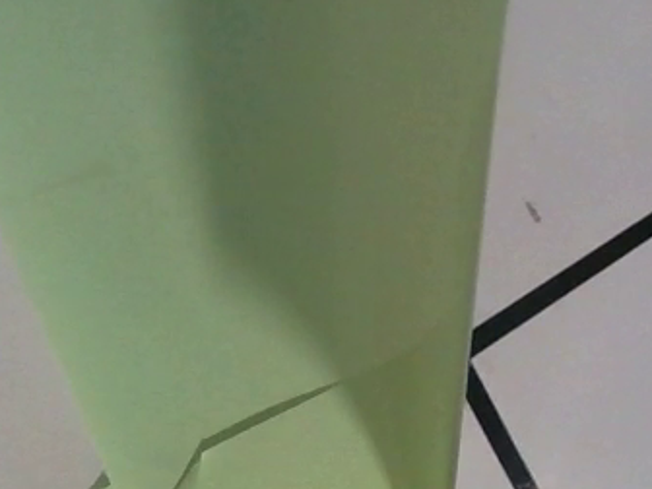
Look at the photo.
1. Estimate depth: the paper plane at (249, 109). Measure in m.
0.119
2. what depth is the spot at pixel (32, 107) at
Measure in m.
0.110
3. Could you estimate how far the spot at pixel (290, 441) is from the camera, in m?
0.116
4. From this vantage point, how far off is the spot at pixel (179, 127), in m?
0.115
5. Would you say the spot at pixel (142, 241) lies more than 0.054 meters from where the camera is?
yes
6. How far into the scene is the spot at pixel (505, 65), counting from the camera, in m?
0.131
